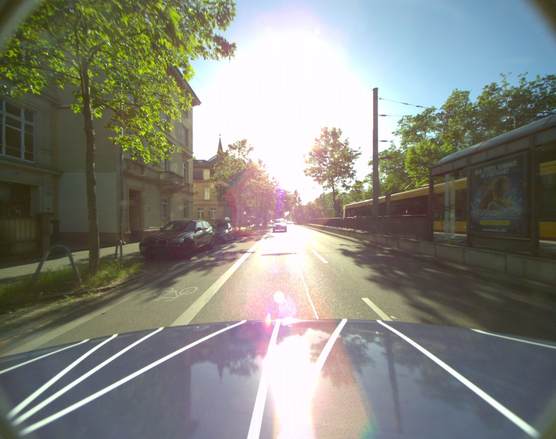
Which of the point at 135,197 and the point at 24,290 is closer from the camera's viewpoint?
the point at 24,290

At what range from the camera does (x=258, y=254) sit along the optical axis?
950cm

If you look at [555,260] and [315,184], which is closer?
[555,260]

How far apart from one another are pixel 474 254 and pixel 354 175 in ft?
53.7

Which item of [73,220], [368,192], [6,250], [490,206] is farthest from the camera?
[368,192]

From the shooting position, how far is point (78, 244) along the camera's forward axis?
11312 millimetres

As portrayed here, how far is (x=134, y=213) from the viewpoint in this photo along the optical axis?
1365cm

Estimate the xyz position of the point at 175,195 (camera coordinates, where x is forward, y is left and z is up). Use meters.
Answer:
(17.90, 9.53, 2.36)

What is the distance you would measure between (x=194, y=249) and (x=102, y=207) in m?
7.52

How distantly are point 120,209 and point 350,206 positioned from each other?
23042 mm

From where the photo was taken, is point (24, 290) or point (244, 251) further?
point (244, 251)

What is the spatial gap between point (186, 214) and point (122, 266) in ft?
50.8

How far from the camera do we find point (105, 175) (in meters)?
11.5

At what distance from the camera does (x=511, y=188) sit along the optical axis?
14.3ft

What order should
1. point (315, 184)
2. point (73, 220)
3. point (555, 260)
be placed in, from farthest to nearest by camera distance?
point (315, 184) → point (73, 220) → point (555, 260)

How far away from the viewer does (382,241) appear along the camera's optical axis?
9673 mm

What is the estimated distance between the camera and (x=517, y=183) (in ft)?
13.9

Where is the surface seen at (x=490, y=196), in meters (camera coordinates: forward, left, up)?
(4.80, -5.20, 0.63)

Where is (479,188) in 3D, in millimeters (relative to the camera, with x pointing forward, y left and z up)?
(5084, -5227, 875)

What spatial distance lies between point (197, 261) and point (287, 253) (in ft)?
12.9

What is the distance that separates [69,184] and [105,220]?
10.0 feet

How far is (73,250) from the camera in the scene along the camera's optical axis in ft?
31.9

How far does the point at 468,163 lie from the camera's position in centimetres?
541
